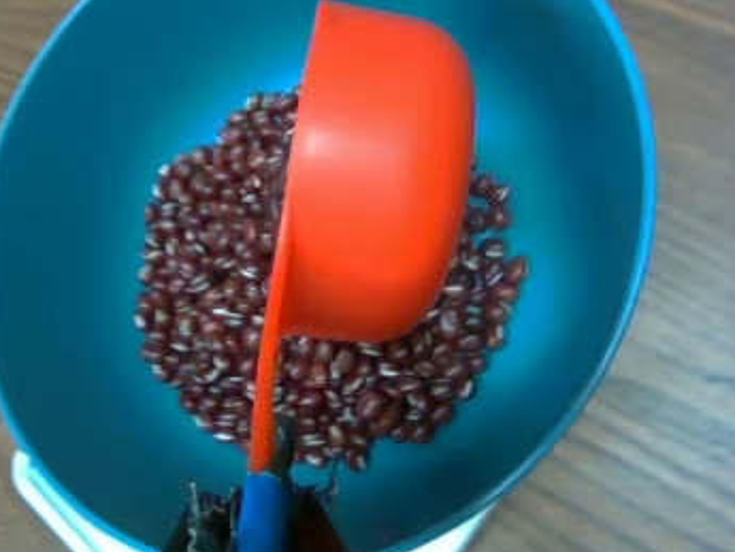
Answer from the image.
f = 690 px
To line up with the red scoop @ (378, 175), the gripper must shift right.
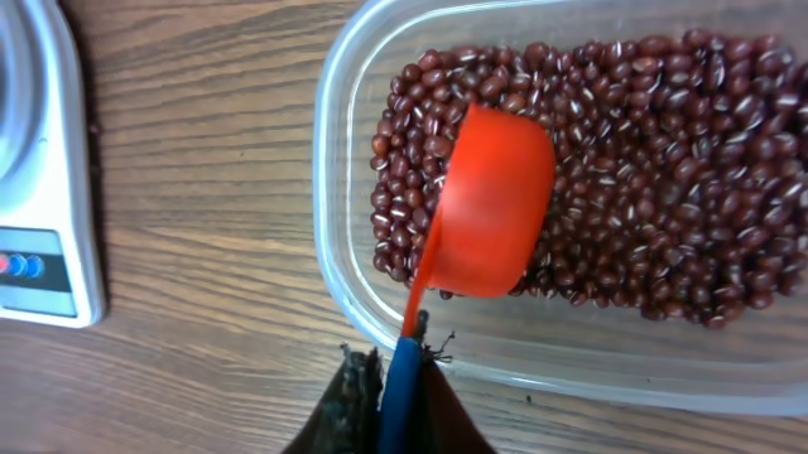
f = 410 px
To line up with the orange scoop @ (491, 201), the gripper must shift right.
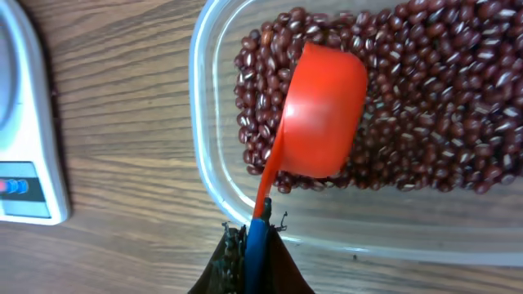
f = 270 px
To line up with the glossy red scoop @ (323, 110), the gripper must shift right.
